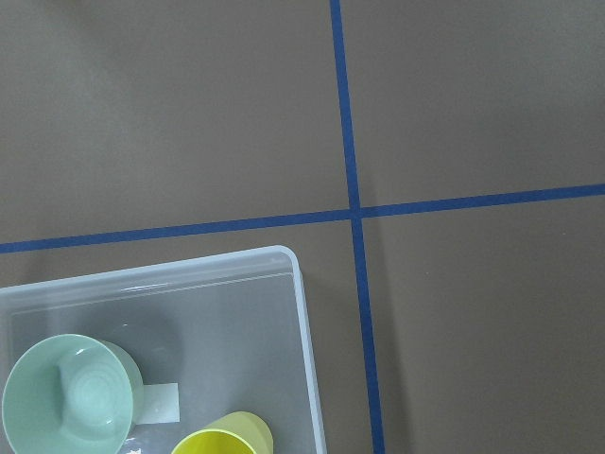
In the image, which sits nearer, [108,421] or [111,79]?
[108,421]

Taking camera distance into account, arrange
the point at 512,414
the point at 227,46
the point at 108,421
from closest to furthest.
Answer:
the point at 512,414 → the point at 108,421 → the point at 227,46

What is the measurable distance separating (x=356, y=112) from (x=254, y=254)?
192 mm

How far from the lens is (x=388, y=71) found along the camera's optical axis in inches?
16.77

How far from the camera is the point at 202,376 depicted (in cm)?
40.8

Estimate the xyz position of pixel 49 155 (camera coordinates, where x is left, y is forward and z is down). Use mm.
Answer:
(261, 452, -76)

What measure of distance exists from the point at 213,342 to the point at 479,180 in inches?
11.39

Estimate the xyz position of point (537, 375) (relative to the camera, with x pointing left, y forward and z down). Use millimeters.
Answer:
(-203, 380, 126)

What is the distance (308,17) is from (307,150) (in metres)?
0.138

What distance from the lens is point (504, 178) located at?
0.403m

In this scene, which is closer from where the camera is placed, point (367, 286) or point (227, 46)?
point (367, 286)

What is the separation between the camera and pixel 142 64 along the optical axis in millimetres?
454

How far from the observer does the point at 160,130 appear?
443 mm

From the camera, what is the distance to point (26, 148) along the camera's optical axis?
0.456 metres

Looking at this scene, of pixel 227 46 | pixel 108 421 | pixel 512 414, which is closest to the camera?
pixel 512 414

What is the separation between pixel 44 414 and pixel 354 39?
468mm

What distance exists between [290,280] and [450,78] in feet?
0.801

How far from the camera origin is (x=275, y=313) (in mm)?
408

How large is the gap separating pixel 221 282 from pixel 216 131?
0.149 meters

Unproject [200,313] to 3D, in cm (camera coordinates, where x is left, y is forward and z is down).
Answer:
(9.6, 41.5, 7.9)

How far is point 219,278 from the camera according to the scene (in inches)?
16.40

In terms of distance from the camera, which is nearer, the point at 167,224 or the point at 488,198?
the point at 488,198

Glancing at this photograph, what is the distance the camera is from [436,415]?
1.261ft
